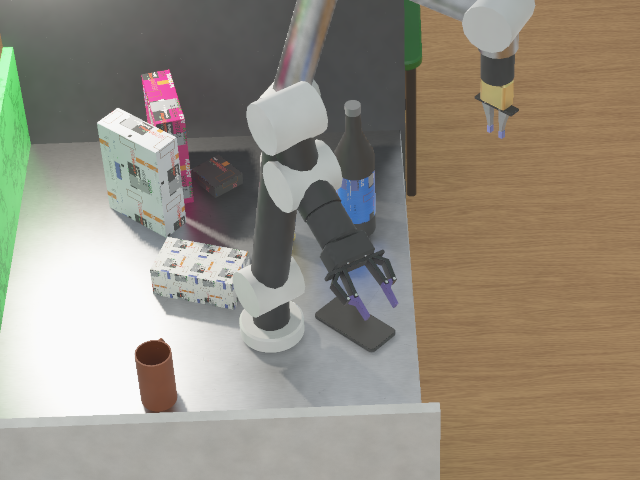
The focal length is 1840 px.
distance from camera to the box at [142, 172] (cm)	352
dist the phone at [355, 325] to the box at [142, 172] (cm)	52
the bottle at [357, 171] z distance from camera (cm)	346
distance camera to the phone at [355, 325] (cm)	338
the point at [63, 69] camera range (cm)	370
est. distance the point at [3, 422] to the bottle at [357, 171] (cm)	96
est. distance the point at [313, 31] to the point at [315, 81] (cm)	31
